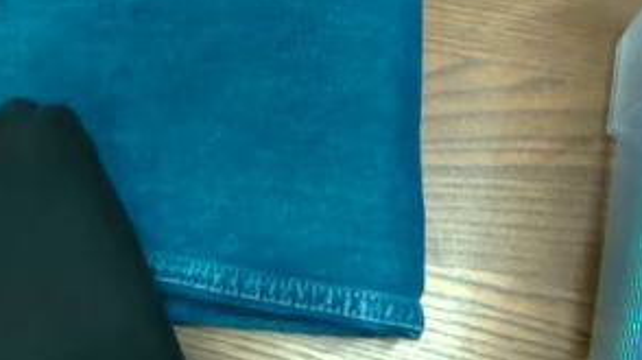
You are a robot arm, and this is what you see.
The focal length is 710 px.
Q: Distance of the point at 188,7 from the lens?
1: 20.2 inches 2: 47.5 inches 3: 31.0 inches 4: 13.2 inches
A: 4
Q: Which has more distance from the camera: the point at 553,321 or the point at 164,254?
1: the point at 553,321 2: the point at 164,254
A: 1
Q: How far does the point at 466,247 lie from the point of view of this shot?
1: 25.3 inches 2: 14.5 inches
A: 2
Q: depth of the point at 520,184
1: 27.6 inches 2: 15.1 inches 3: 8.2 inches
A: 2
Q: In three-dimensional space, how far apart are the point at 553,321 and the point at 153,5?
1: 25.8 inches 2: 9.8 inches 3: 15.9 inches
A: 2
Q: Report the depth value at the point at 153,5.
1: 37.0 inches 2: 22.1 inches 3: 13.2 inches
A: 3
